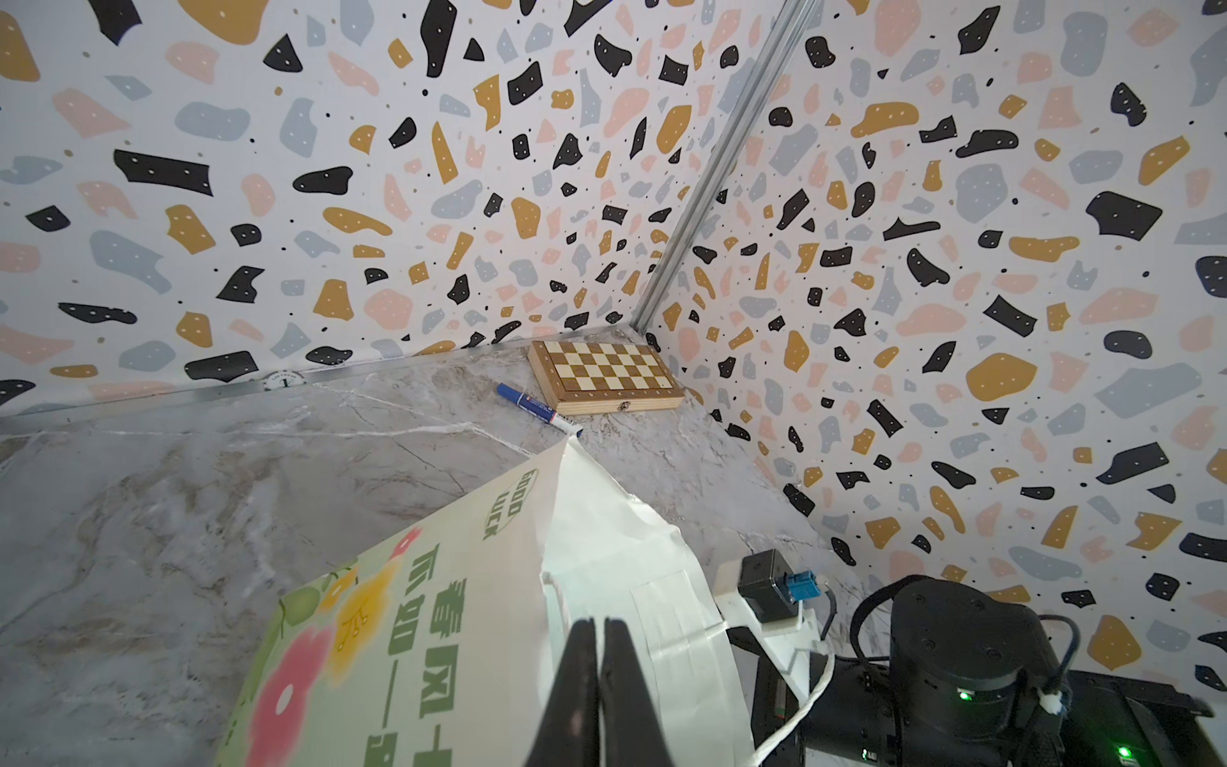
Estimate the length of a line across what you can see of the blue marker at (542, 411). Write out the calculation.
Actual span ≈ 12.9 cm
Edges: (497, 386), (581, 433)
Apparent span = √((581 - 497)² + (433 - 386)²) = 96 px
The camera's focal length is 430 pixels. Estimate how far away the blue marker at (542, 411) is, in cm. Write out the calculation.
Depth = focal length · actual span / apparent span = 430 · 12.9 / 96 = 57.8 cm
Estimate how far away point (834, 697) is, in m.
0.282
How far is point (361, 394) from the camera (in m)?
0.509
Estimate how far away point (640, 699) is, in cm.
7.2
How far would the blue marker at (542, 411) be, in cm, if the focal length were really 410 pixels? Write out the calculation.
Depth = focal length · actual span / apparent span = 410 · 12.9 / 96 = 55.1 cm
